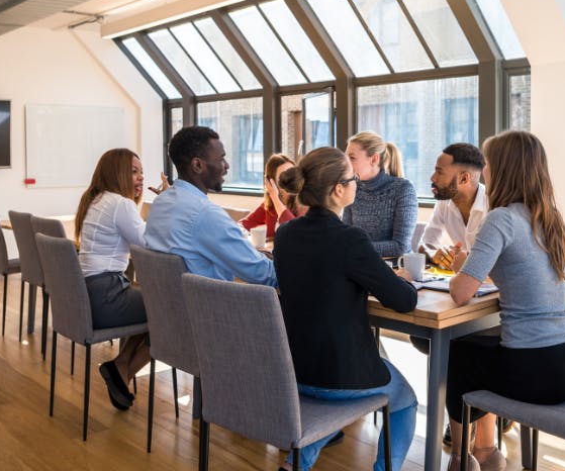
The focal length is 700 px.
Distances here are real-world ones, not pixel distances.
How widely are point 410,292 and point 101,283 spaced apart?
68.4 inches

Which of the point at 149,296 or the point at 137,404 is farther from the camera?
the point at 137,404

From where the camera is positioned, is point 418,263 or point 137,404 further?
point 137,404

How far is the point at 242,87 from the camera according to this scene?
832cm

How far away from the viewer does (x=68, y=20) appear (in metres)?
7.89

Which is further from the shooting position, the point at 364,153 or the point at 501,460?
the point at 364,153

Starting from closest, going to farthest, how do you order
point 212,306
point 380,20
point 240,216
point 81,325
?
point 212,306
point 81,325
point 240,216
point 380,20

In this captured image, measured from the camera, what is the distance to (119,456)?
296 centimetres

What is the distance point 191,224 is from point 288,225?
49 centimetres

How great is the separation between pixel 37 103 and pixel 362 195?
5.67 meters

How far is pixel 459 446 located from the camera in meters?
2.59

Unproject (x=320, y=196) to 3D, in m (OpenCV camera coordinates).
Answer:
(0.13, -0.13, 2.29)

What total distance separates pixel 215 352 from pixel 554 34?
382 cm

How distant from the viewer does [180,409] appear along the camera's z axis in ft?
11.6

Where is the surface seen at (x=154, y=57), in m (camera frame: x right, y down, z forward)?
(-1.60, -2.23, 8.72)

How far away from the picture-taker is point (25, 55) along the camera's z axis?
315 inches

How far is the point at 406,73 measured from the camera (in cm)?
648

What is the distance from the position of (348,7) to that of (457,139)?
1597mm

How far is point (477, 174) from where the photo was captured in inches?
130

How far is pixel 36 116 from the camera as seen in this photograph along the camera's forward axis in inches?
320

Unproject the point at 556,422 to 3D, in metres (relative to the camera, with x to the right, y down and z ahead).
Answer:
(0.81, 0.55, 2.07)

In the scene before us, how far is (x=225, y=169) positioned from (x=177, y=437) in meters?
1.25

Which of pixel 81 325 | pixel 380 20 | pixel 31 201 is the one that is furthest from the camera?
pixel 31 201
